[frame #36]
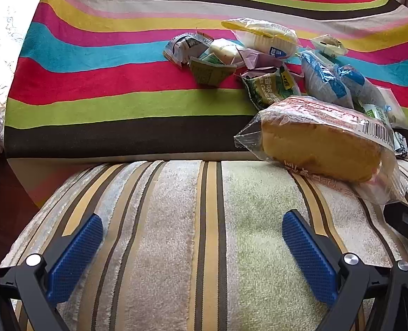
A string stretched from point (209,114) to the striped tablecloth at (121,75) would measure 5 in.
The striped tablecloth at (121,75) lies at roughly 10 in from the camera.
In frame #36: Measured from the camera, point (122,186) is 6 in away.
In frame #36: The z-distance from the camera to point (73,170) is 8 in.
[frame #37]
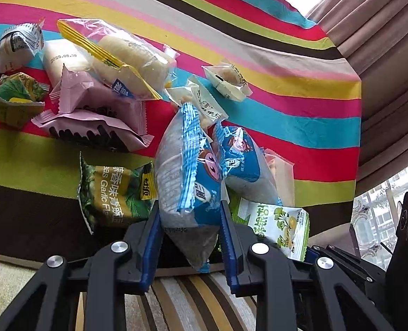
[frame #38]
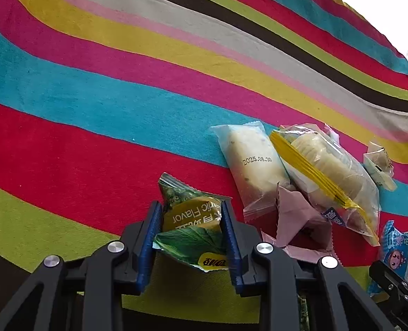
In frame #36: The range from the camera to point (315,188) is 5 in.
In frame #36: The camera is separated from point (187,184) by 5 in.
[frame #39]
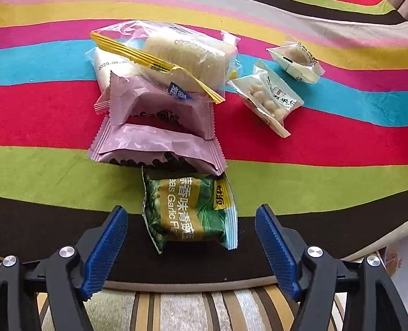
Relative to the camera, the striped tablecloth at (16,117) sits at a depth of 5 in.
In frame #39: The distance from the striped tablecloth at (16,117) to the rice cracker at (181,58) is 6 in.
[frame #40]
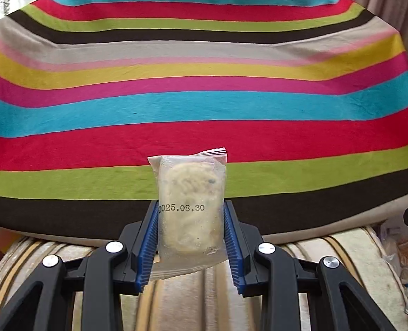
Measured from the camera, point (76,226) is 8 in away.
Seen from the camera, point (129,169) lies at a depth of 9 in.
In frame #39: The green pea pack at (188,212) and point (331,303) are 4 in apart.
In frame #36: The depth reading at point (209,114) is 9 in.
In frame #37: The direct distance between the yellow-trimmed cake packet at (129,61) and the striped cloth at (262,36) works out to 17 in.
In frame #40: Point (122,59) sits 14 in from the camera.
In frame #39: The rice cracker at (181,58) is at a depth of 4 in.
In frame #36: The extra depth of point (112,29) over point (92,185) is 6 in.
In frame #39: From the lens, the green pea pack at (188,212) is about 5 in away.
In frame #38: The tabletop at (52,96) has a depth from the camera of 6 in.
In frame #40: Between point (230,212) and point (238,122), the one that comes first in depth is point (230,212).
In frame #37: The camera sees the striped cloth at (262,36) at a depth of 17 in.
